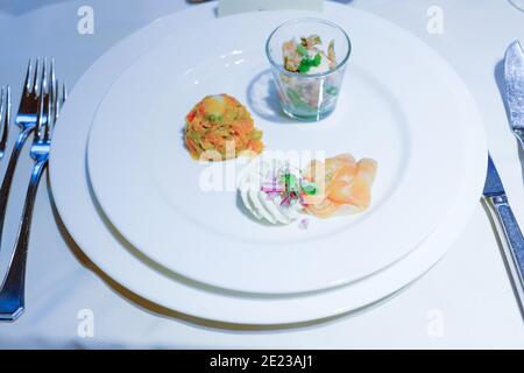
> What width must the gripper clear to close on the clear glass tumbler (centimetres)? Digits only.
5.5
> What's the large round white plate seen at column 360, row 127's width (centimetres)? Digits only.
27.2
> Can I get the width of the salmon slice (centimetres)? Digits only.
5.4
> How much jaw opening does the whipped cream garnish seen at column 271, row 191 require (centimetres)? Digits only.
4.3
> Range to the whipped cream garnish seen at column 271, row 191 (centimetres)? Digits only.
54.7
